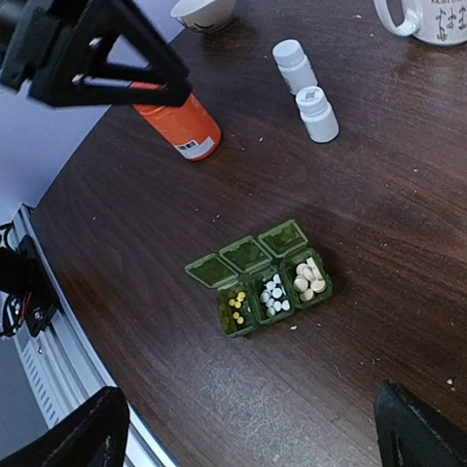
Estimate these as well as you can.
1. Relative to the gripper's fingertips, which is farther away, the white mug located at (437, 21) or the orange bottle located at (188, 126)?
The white mug
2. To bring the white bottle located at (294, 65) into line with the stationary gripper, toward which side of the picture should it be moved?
Left
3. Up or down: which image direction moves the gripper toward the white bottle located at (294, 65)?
Up
